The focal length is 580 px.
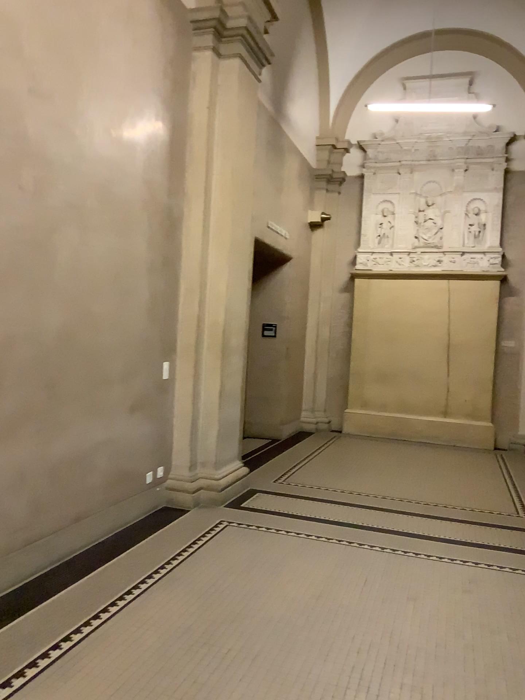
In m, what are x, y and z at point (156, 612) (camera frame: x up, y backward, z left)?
(-1.39, -3.06, 0.57)

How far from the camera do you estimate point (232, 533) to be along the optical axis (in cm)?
433

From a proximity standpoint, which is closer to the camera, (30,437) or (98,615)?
(98,615)

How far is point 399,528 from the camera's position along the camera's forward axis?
4605 mm

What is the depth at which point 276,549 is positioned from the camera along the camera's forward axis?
405 centimetres

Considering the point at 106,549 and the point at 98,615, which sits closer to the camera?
the point at 98,615

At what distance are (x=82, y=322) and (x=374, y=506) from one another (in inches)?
114

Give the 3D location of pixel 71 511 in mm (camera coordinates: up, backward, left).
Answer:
(-1059, -3770, 1247)

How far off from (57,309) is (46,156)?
884 mm

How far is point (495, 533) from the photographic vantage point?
4570 millimetres

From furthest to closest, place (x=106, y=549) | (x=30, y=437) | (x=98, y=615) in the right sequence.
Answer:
(x=106, y=549)
(x=30, y=437)
(x=98, y=615)

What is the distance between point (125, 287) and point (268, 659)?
268 centimetres

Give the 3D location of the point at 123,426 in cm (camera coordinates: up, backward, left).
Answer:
(-59, -438, 106)

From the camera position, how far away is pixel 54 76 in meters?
3.35

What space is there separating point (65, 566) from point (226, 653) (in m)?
1.37

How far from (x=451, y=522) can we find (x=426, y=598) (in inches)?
57.1

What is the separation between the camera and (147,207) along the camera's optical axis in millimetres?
4551

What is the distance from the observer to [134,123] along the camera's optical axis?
14.0 ft

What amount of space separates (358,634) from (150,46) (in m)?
4.27

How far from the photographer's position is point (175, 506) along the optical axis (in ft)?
16.0

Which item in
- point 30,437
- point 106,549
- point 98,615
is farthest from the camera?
point 106,549

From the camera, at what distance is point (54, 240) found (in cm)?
345
